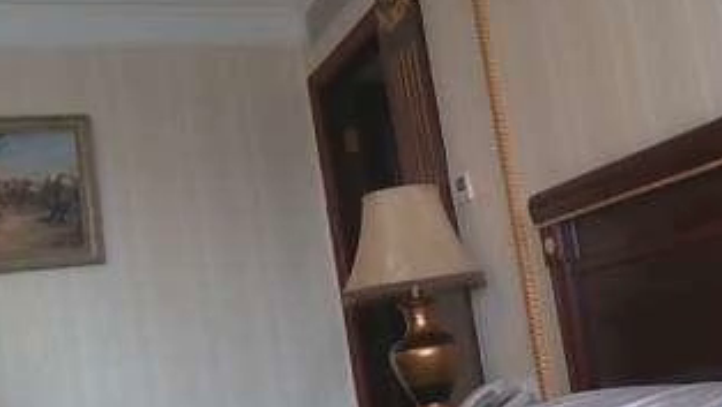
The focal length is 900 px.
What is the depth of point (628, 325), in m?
2.120
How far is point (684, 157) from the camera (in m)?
1.868
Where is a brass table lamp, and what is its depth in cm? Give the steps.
Pixel: (410, 254)
Edges: (368, 197), (456, 374)
Apparent size = sqrt((456 - 368)^2 + (374 - 197)^2) = 198 px
Real size ≈ 59.9 cm
Distance = focal length * real size / apparent size = 900 * 59.9 / 198 = 272.3 cm
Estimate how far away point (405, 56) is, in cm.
311.7
